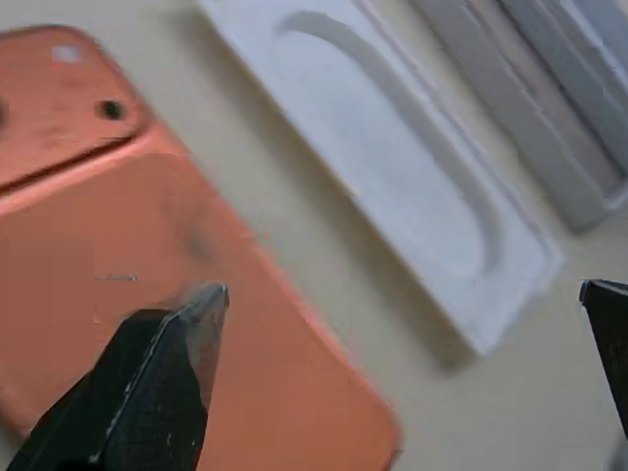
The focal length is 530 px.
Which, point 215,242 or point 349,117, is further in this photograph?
point 349,117

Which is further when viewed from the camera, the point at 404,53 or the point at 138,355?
the point at 404,53

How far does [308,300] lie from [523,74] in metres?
0.23

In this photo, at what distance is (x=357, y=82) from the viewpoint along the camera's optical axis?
0.24 meters

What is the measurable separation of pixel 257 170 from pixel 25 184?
0.248 ft

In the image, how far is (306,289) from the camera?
18.3cm

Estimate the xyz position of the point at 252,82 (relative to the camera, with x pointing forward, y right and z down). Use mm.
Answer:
(212, -24, -61)

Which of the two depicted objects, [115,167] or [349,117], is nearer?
[115,167]

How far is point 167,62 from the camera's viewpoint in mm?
197

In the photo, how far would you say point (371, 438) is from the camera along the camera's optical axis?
0.16 metres

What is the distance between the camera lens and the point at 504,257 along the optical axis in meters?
0.23

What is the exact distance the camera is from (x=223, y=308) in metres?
0.10

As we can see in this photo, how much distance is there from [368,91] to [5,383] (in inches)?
7.22

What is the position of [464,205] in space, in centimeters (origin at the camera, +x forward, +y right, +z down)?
(24.0, 7.0, -1.4)

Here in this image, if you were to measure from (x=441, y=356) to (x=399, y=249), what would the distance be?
45 millimetres

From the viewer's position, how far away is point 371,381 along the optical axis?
0.18 m

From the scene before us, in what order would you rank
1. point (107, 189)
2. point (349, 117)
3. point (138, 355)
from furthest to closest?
1. point (349, 117)
2. point (107, 189)
3. point (138, 355)

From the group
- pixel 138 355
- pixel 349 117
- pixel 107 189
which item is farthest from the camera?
pixel 349 117

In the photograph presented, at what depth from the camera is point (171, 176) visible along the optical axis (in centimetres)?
16.8

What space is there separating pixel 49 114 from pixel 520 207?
20.5 centimetres

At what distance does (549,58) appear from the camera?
0.34 m

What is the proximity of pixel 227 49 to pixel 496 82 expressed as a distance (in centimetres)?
14.7

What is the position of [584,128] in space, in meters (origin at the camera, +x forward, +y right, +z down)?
(0.321, 0.171, -0.067)
